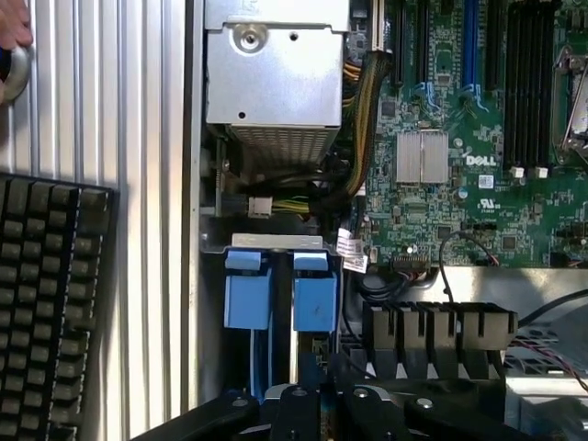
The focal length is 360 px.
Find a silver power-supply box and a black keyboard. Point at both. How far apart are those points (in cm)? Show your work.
Silver power-supply box: at (274, 50), depth: about 16.4 cm
Black keyboard: at (56, 224), depth: about 29.5 cm
Difference across the image: about 20.3 cm
Depth difference = 29.5 - 16.4 = 13.1 cm
Distance = sqrt(difference across the image^2 + depth difference^2) = sqrt(20.3^2 + 13.1^2) = 24.2 cm
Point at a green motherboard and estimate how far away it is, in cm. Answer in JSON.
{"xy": [529, 216], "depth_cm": 31.1}
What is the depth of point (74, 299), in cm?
30.0
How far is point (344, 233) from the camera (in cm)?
25.6
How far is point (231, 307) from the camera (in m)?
0.176
